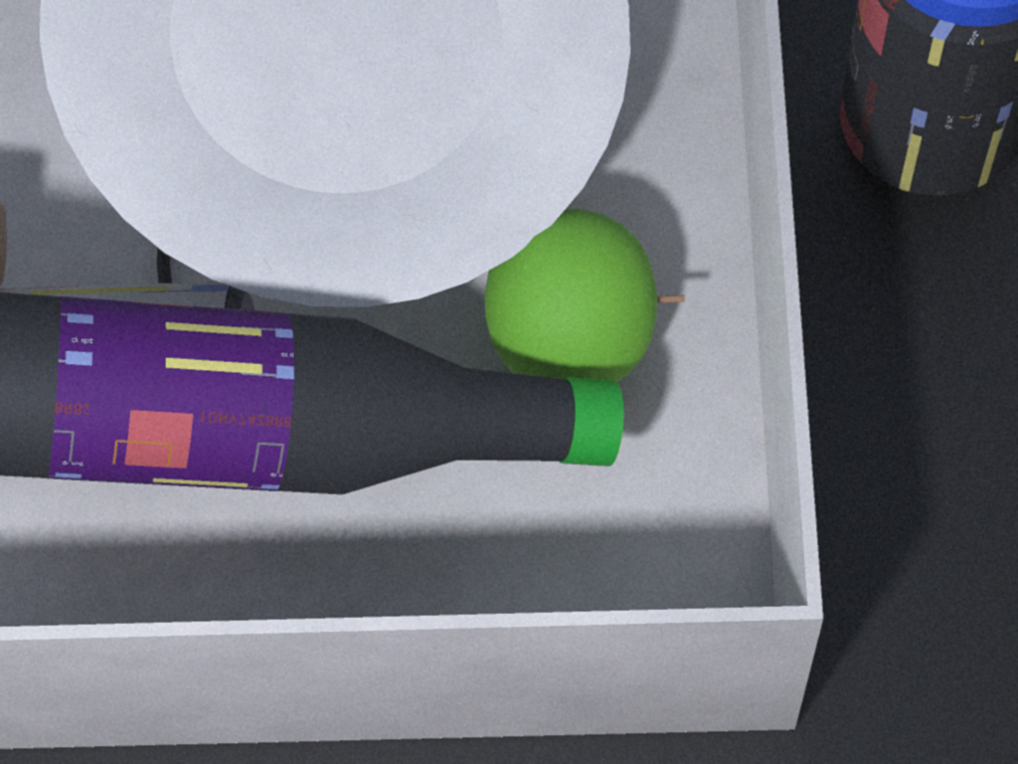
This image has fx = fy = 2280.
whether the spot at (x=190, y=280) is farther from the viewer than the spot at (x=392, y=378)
Yes

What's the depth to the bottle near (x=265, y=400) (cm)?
73.7 cm

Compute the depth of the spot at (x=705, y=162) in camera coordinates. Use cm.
89.3 cm

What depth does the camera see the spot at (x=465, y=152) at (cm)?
82.6 cm

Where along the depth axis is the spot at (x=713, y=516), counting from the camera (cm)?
83.1 cm

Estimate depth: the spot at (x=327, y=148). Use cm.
82.2 cm

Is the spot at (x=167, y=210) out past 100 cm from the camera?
No

